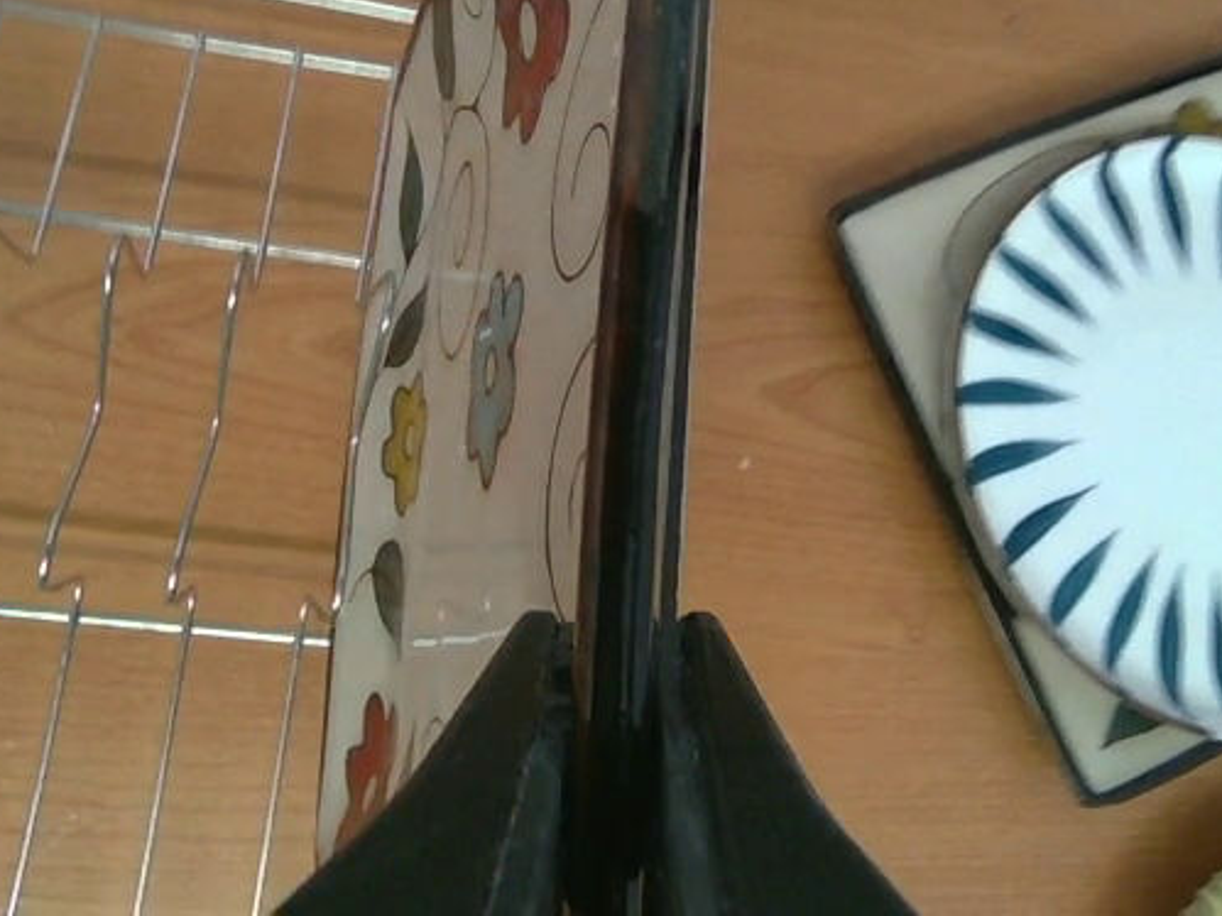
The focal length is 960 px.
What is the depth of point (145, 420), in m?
0.291
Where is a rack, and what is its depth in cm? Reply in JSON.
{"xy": [35, 615], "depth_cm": 25.1}
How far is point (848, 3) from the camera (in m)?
0.357
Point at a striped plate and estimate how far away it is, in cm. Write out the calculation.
Position in the image: (1174, 375)
Endpoints: (1174, 135), (1174, 721)
Apparent size = 721 − 135 = 586 px
True size ≈ 19.8 cm
Depth = focal length × true size ÷ apparent size = 960 × 19.8 ÷ 586 = 32.4 cm
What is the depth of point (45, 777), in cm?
26.9
